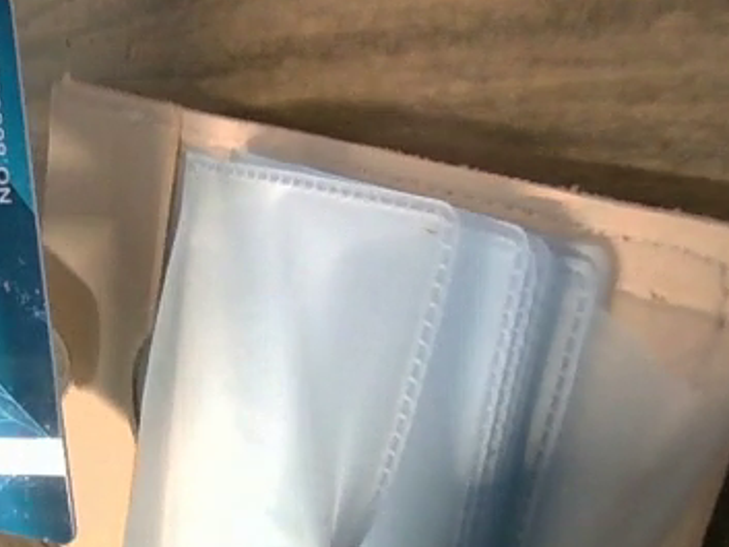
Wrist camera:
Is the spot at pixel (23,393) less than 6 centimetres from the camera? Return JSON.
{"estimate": false}
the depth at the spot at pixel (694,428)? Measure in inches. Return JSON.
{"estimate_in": 3.1}
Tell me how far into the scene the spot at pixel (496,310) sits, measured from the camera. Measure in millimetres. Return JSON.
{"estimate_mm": 90}
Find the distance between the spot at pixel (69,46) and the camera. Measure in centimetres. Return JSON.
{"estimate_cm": 18.6}
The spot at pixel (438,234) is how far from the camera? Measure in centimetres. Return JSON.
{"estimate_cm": 9.5}
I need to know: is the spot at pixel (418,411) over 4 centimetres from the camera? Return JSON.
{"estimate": true}
